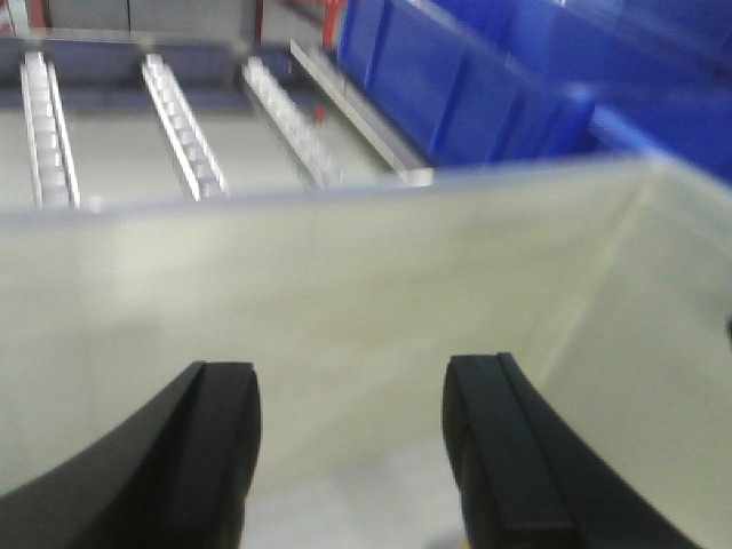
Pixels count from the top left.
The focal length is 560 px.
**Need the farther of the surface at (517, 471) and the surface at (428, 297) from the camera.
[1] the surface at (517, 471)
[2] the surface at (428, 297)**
2

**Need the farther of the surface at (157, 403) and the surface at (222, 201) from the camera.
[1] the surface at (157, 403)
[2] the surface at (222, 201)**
2

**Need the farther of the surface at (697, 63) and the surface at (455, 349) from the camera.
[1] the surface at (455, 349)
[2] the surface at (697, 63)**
2

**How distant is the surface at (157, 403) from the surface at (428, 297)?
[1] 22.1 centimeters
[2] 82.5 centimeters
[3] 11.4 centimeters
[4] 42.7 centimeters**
1

